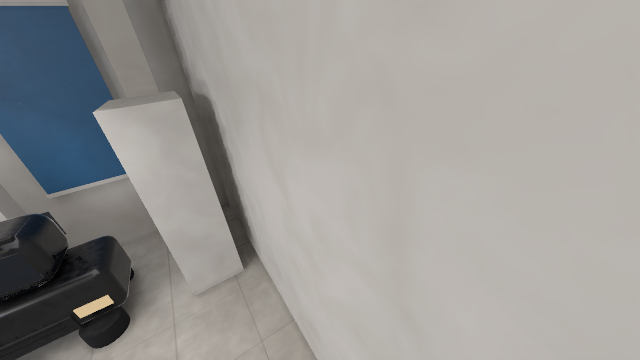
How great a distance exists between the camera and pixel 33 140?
2228 mm

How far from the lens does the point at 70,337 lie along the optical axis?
2.047 meters

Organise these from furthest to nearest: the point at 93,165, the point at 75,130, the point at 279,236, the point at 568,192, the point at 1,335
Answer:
1. the point at 93,165
2. the point at 75,130
3. the point at 1,335
4. the point at 279,236
5. the point at 568,192

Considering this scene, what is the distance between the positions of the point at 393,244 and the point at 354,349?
2.320 feet

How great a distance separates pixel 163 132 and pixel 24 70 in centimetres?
165.8

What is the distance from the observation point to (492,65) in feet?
0.812

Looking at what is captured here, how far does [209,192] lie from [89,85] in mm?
1717

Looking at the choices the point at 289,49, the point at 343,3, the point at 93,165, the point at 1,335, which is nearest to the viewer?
the point at 343,3

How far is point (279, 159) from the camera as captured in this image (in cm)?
93.0

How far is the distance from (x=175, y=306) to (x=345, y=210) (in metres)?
2.437

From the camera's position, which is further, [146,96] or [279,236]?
[146,96]

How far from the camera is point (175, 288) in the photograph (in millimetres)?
2397

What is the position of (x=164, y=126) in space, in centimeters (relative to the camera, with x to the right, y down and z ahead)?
(-111.0, -38.2, 165.4)

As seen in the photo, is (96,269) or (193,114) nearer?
(96,269)

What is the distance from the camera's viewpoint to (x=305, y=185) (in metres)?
0.793

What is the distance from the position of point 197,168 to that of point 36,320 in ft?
5.327

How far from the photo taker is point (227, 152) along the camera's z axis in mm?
2025

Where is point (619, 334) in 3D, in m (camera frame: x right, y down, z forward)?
(0.303, 0.156, 0.234)

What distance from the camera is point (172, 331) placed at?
201.2cm

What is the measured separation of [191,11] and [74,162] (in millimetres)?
2276

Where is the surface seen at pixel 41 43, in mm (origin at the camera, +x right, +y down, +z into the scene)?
(-2456, -1204, 2044)

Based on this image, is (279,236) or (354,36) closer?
(354,36)

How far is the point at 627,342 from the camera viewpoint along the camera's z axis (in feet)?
0.758
